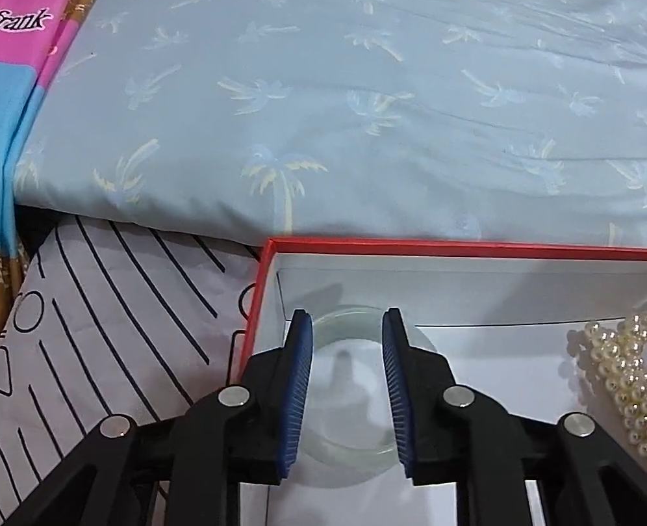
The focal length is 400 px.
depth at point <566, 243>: 17.8 cm.
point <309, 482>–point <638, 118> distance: 36.3 cm.
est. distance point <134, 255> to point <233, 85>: 12.5 cm.
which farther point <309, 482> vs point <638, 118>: Point <638, 118>.
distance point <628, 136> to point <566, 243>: 15.2 cm.
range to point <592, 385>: 16.7 cm.
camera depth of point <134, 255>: 20.8 cm.
